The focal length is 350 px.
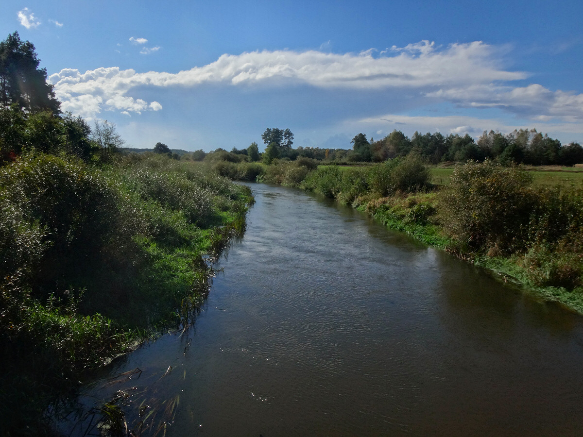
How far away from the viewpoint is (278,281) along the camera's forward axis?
1069 cm

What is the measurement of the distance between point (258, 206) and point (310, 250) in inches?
552

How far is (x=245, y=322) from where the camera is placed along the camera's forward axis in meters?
7.95

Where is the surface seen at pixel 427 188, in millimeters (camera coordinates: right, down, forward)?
(9374, -2096, 24375)

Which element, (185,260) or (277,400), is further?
(185,260)

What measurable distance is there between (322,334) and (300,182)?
135ft

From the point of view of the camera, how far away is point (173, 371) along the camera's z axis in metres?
5.98

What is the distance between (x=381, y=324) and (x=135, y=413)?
5.38m

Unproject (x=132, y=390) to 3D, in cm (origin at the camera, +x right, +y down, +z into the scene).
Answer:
(-245, 265, 544)

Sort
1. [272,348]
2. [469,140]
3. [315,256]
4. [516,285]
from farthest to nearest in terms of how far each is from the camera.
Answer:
[469,140] → [315,256] → [516,285] → [272,348]

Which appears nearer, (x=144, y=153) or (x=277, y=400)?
(x=277, y=400)

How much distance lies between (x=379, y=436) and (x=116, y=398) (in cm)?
381

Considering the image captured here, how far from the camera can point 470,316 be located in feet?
29.1

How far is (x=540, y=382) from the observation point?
6.23 m

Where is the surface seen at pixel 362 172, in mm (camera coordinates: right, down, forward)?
(6297, -4090, 31453)

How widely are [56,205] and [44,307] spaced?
7.55 feet

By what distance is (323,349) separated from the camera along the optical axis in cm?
703

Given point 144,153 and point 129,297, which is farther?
point 144,153

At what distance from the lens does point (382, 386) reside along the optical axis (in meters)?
5.93

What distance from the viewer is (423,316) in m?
8.72

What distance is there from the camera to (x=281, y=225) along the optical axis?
64.6 feet

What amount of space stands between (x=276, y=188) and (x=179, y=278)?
3733 centimetres

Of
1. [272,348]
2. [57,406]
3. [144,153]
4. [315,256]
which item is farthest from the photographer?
[144,153]
